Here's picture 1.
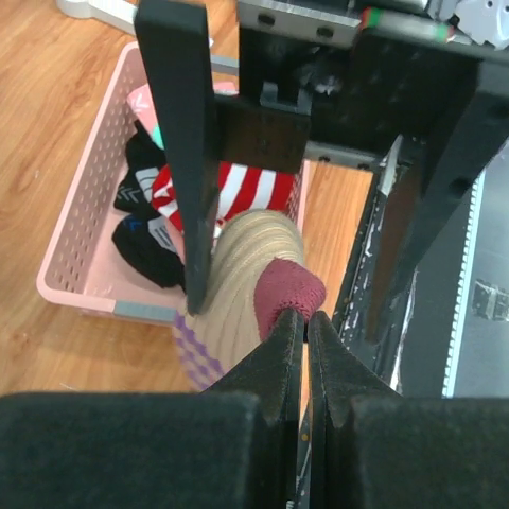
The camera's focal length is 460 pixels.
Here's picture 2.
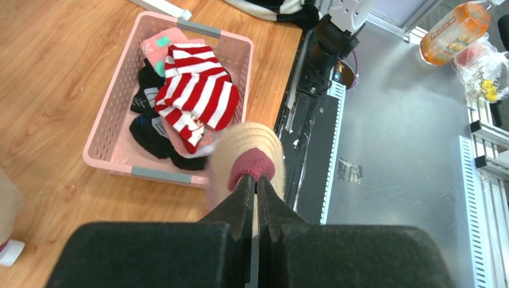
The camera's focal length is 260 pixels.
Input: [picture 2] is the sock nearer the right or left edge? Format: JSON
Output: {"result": "left"}
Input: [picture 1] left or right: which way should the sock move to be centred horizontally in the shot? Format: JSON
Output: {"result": "right"}
